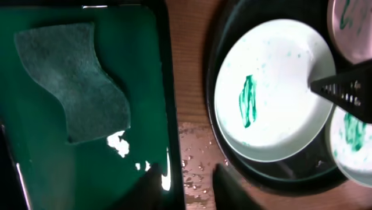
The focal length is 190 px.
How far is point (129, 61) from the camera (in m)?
0.215
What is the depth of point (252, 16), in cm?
24.0
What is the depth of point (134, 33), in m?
0.211
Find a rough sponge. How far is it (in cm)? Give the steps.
Location: (69, 82)
Endpoints: (49, 26), (99, 138)
Apparent size = √((99 − 49)² + (138 − 26)²) = 123 px
Real size ≈ 11.3 cm
Distance from the camera = focal length × real size / apparent size = 190 × 11.3 / 123 = 17.5 cm
